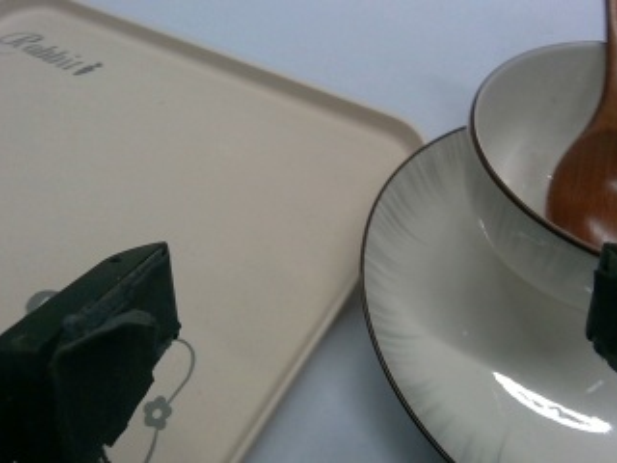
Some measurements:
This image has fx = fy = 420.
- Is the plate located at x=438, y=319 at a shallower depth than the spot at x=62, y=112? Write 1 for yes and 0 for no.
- 1
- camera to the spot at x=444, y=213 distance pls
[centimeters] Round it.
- approximately 20 centimeters
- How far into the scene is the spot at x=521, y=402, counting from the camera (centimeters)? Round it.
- approximately 15 centimeters
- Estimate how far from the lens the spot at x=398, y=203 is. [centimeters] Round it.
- approximately 19 centimeters
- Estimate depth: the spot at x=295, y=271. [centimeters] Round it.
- approximately 20 centimeters
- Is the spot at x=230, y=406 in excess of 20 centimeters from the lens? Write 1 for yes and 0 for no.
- 0
